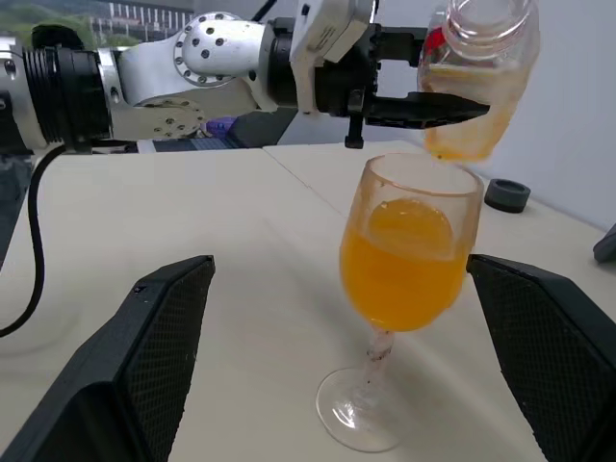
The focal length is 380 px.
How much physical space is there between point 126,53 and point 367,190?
0.194m

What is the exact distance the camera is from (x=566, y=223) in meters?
0.594

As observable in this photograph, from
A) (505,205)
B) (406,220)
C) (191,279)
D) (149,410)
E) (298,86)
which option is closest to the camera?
(149,410)

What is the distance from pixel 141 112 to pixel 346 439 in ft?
0.853

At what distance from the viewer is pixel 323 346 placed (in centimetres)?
31.2

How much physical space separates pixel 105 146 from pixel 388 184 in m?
0.211

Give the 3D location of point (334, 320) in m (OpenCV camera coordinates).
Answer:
(0.027, 0.080, 0.340)

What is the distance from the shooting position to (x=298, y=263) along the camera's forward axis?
415 mm

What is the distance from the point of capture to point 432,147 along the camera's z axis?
0.277m

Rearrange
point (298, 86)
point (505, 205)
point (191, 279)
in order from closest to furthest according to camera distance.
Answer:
point (191, 279)
point (298, 86)
point (505, 205)

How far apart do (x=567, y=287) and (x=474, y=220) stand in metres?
0.135

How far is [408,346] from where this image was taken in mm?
321

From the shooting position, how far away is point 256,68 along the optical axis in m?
0.251

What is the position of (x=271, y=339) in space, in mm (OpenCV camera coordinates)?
(-27, 89, 313)

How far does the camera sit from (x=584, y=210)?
1.986 feet

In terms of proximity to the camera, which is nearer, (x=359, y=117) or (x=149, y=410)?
(x=149, y=410)

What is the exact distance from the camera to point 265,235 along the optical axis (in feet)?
1.507

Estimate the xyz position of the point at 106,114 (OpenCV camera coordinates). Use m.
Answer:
(-0.135, -0.080, 0.256)

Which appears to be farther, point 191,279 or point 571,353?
point 191,279

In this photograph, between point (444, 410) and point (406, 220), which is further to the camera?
point (444, 410)

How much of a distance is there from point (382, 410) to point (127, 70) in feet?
0.961

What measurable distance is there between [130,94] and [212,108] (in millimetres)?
55

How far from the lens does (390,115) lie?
247 millimetres
